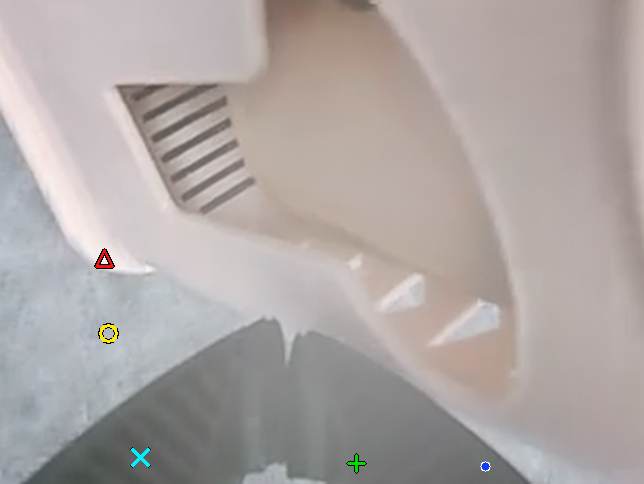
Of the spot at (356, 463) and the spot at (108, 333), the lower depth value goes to the spot at (356, 463).
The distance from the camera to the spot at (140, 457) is 104 millimeters.
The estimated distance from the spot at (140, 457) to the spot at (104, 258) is 100 millimeters.
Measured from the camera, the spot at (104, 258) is 199 millimeters away.
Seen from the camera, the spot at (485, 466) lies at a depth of 103 millimeters.
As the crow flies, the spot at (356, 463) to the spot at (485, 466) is 14 millimeters.
